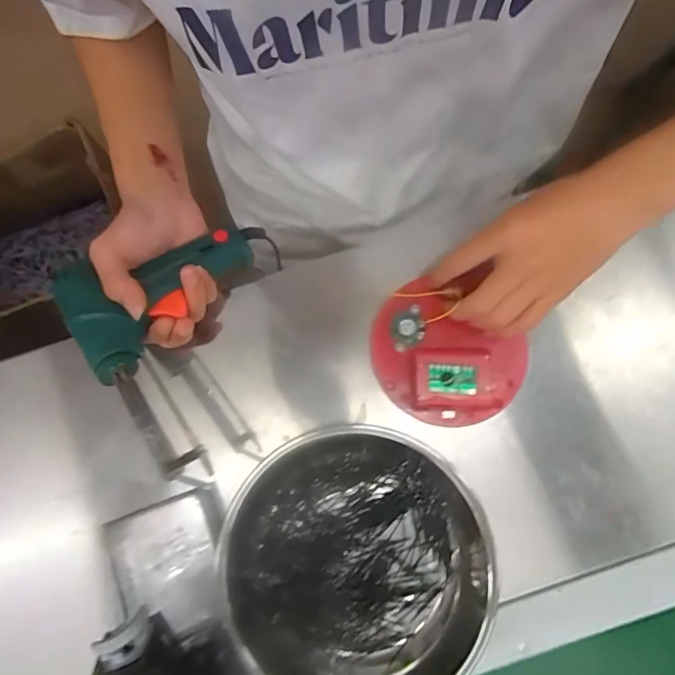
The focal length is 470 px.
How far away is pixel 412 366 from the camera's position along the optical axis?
38.1cm

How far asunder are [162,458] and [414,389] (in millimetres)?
191

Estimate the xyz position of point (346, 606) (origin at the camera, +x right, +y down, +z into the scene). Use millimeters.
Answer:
(7, 197, 350)

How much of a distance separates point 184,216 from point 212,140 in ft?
0.590

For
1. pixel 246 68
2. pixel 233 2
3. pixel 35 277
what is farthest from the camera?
pixel 35 277

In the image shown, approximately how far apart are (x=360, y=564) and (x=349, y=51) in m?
0.350

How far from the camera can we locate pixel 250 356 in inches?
30.00

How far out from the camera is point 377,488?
37.4 cm

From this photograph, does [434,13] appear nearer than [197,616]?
Yes

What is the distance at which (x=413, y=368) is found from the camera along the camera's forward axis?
37.8 centimetres

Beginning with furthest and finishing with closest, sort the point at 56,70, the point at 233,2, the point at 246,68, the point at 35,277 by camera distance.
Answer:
the point at 56,70 > the point at 35,277 > the point at 246,68 > the point at 233,2

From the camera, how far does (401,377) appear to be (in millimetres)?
385

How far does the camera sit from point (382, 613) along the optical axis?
35.5cm

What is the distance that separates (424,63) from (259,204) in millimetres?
230

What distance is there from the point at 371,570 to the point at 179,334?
22.6 cm

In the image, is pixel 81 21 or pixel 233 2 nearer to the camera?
pixel 233 2

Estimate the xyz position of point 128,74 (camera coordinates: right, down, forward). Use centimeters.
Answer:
(-16.7, -21.0, 37.2)

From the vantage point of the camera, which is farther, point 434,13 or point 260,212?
point 260,212

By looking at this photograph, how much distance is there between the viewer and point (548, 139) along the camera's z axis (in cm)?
47.4

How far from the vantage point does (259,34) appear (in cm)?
26.1

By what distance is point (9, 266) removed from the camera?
102.5 cm

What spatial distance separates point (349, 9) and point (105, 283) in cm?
23.0

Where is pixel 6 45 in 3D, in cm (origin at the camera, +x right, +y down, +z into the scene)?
(-108.6, -95.9, 151.5)
